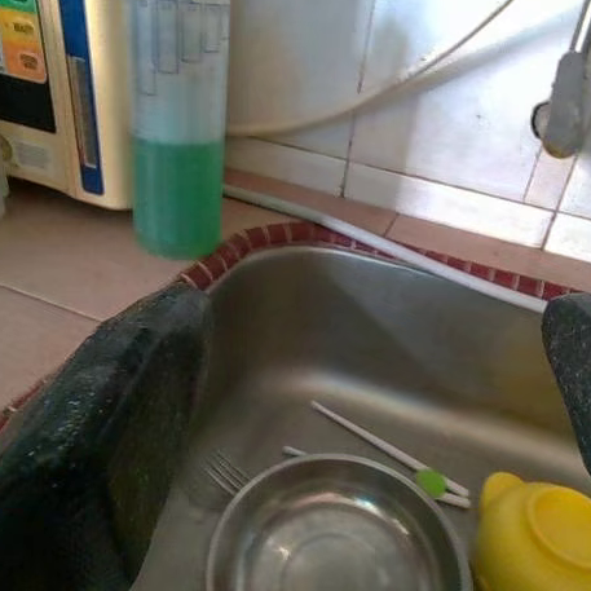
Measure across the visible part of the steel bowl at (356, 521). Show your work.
Physical span ≈ 15.4 cm
Endpoints: (219, 521), (445, 521)
Span in pixels = 445 - 219 = 226 px
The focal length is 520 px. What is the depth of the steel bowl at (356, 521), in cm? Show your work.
Depth = focal length · physical span / span in pixels = 520 · 15.4 / 226 = 35.4 cm
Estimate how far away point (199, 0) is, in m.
0.285
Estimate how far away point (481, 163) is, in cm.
45.1
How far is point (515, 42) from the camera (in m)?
0.401
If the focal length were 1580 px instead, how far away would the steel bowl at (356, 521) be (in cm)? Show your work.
Depth = focal length · physical span / span in pixels = 1580 · 15.4 / 226 = 107.7 cm
